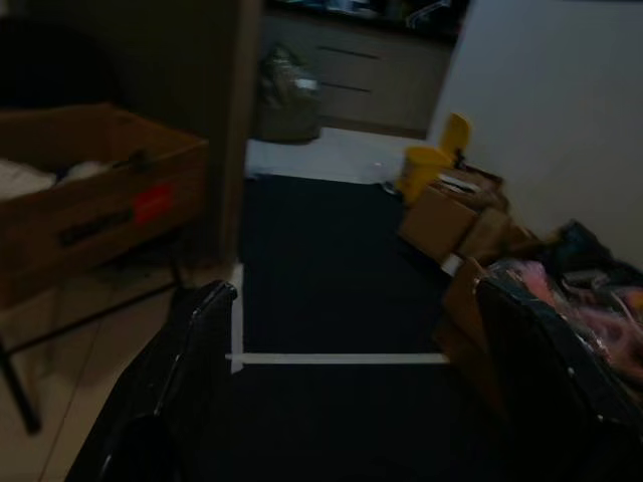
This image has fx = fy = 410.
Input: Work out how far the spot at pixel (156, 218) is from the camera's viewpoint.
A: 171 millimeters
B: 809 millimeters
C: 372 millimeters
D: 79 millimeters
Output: B
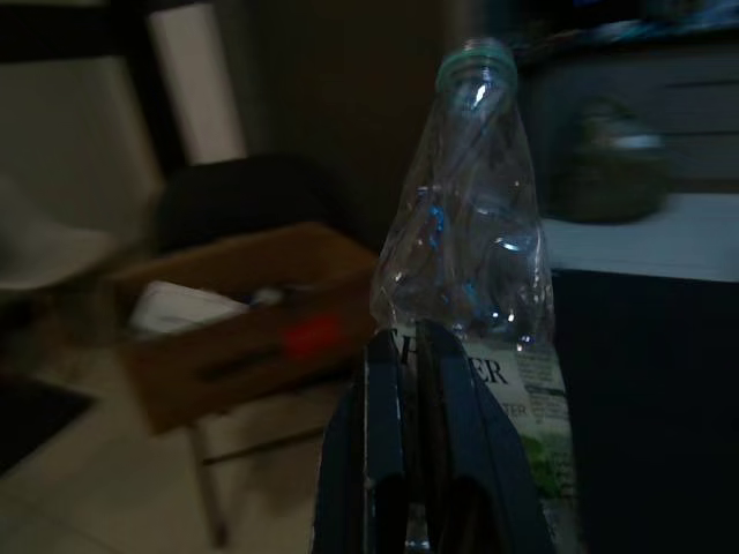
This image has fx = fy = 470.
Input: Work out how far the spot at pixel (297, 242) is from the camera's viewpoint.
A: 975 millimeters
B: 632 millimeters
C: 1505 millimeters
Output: A
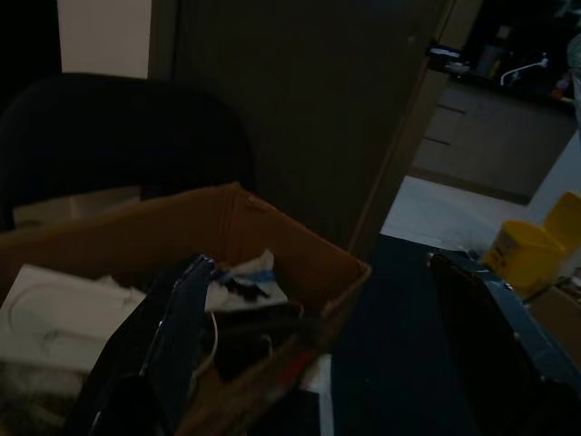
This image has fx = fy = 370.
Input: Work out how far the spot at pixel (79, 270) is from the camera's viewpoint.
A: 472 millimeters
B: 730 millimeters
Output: A
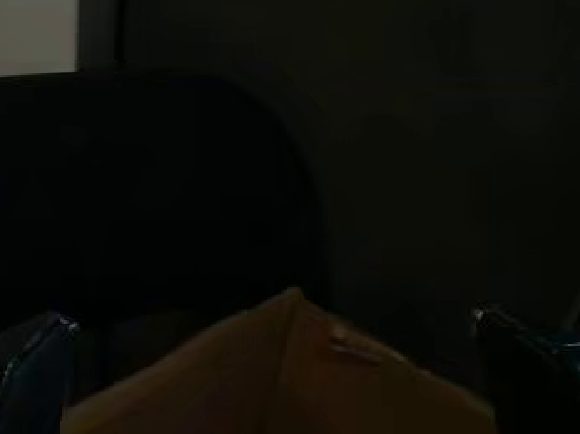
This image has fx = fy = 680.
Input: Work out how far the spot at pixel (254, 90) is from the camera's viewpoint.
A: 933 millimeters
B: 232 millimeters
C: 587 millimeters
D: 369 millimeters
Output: C
